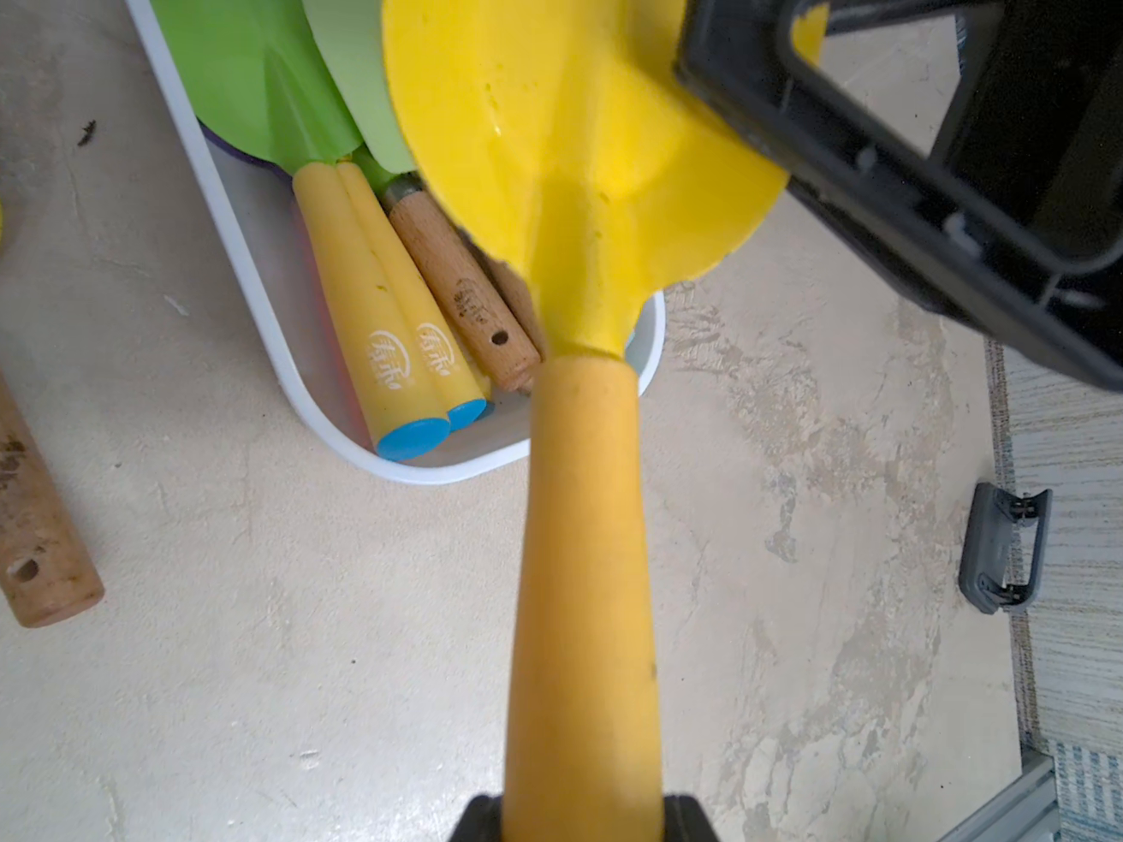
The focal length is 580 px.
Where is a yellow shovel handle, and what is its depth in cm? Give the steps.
Pixel: (599, 785)
Edge pixels: (511, 690), (656, 690)
Size in the image = 656 - 511 = 145 px
Physical size ~ 2.0 cm
Depth = focal length * physical size / size in the image = 580 * 2.0 / 145 = 8.0 cm
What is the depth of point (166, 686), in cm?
21.0
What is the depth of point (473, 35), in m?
0.096
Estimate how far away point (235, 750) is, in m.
0.220
